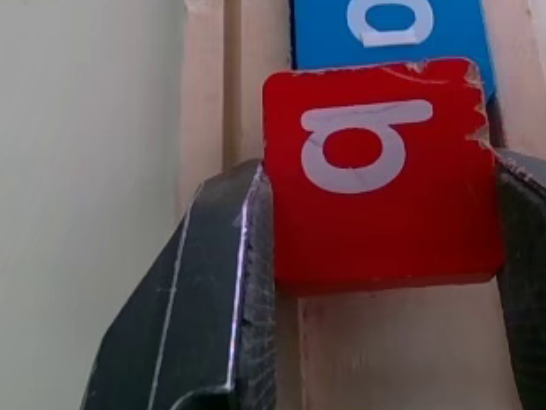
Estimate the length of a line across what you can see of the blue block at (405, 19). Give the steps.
True size ≈ 3.1 cm
Opposite edges: (293, 19), (483, 19)
Apparent size = 483 − 293 = 190 px
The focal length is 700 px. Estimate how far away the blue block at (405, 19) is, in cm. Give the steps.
Depth = focal length × true size ÷ apparent size = 700 × 3.1 ÷ 190 = 11.4 cm
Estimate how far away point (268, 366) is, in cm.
7.9
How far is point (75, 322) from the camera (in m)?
0.103
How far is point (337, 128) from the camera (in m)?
0.095
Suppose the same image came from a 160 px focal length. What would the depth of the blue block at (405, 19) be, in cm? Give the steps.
Depth = focal length × true size ÷ apparent size = 160 × 3.1 ÷ 190 = 2.6 cm
